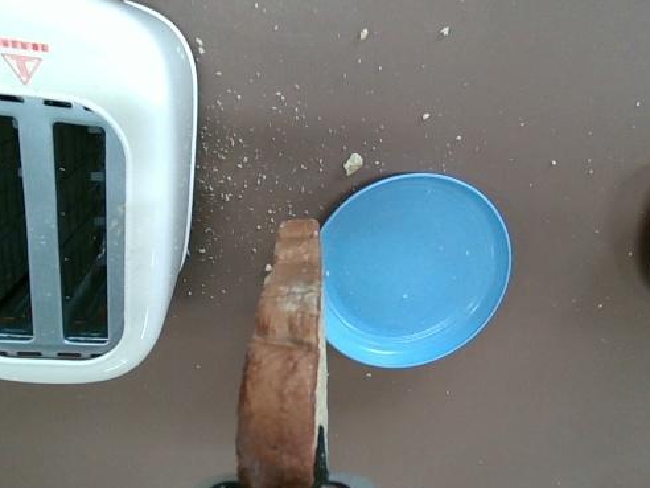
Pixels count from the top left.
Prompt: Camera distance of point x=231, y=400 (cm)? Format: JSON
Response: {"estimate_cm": 52.3}

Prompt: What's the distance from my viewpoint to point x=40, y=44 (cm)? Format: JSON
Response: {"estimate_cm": 23.9}

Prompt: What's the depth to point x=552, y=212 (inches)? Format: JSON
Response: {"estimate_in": 19.8}

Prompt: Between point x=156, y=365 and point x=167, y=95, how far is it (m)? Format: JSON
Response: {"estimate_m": 0.310}

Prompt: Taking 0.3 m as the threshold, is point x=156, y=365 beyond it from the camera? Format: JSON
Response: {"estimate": true}

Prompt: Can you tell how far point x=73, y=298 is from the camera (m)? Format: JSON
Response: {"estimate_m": 0.305}

